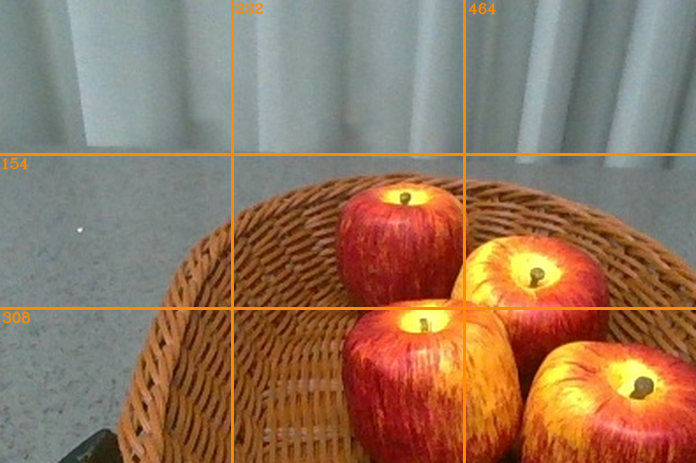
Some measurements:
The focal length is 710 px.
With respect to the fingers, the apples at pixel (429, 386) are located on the right.
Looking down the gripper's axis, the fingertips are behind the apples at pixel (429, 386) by twelve centimetres.
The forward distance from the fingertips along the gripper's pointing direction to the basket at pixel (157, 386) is twelve centimetres.
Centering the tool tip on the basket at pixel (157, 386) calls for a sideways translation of seven centimetres left.
